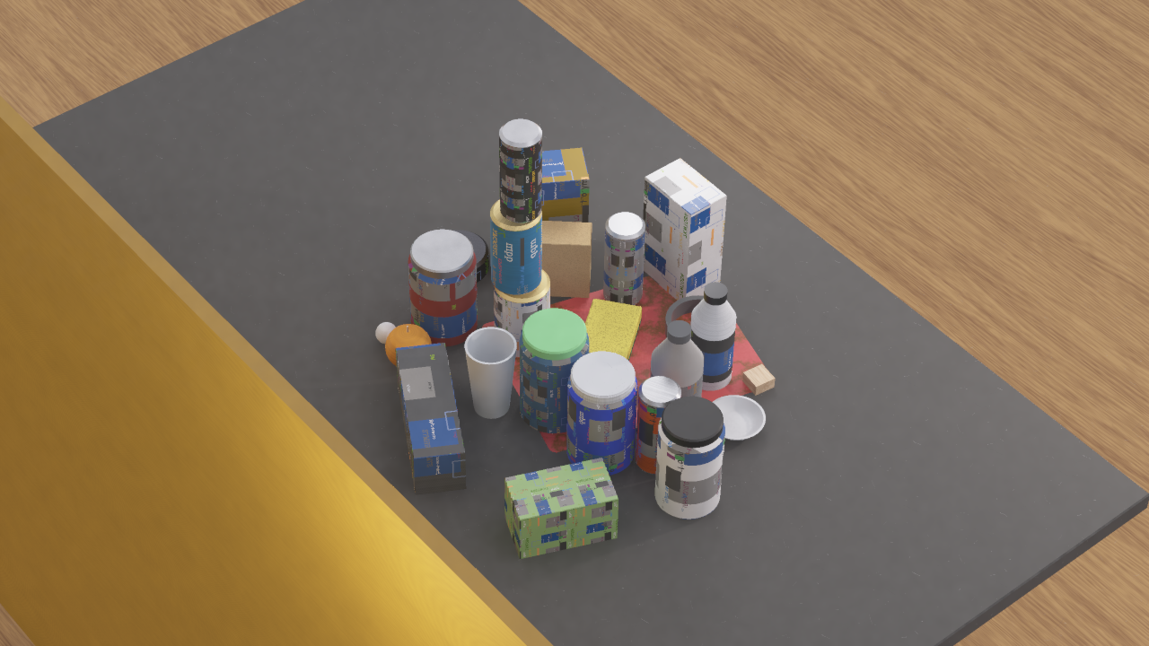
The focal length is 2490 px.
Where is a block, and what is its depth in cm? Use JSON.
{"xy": [758, 379], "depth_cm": 324.3}
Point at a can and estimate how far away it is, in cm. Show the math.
Location: (515, 253)
Endpoints: (490, 247), (541, 247)
Size in pixels = 541 - 490 = 51 px
Actual size ~ 6.5 cm
Depth = focal length * actual size / size in pixels = 2490 * 6.5 / 51 = 317.4 cm
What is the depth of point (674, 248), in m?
3.310
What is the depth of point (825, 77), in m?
5.048
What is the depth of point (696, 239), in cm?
327.8
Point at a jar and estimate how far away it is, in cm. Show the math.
Location: (601, 410)
Endpoints: (601, 456), (602, 352)
Size in pixels = sqrt((602 - 601)**2 + (456 - 352)**2) = 104 px
Actual size ~ 13.3 cm
Depth = focal length * actual size / size in pixels = 2490 * 13.3 / 104 = 318.4 cm
